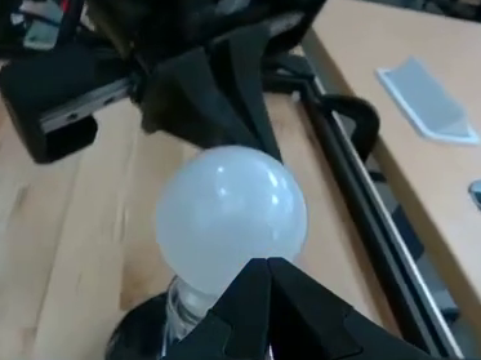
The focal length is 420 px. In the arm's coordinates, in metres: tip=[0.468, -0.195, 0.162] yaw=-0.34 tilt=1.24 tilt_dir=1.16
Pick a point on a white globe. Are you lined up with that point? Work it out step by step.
White globe: pixel (231, 212)
Going straight down, the gripper lands: below the image
Gap right in the image: about -0.011 m
Gap up in the image: about 0.031 m
Image right, in the arm's axes = (cos(yaw), sin(yaw)) = (cos(-0.34), sin(-0.34)) = (0.943, -0.333)
Image up, in the arm's axes = (-sin(yaw), cos(yaw)) = (0.333, 0.943)
Move = gap right * image right + gap up * image up = -0.011 * (0.943, -0.333) + 0.031 * (0.333, 0.943) = (0.000, 0.033) m
New position = tip + move = (0.468, -0.195) + (0.000, 0.033) = (0.468, -0.162) m
Distance to move = sqrt(0.000^2 + 0.033^2) = 0.033 m
Lined up (within 0.02 m)? 0.033 >= 0.02, so no
